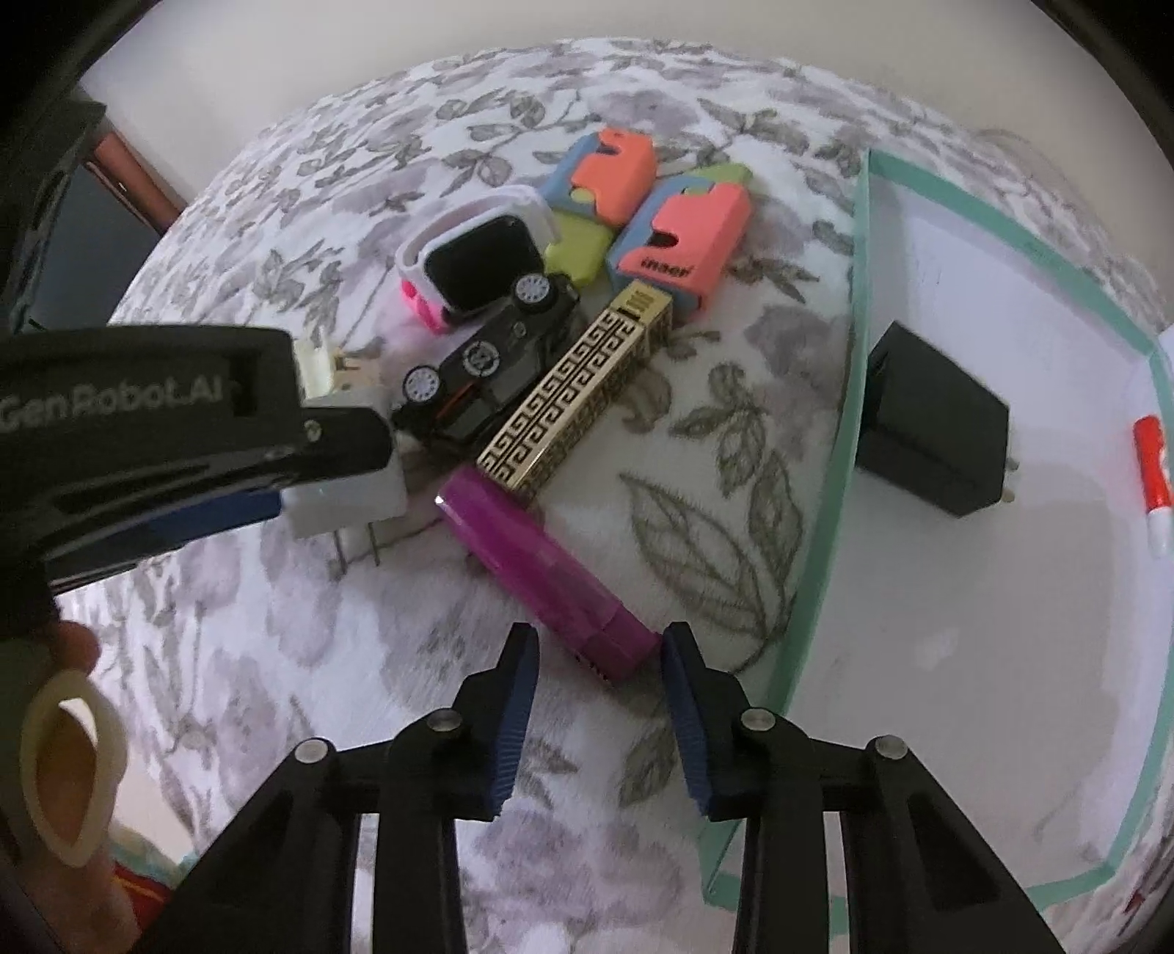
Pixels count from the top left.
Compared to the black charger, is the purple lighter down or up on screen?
down
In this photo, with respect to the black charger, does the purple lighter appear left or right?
left
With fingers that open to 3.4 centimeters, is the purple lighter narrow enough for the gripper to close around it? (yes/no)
yes
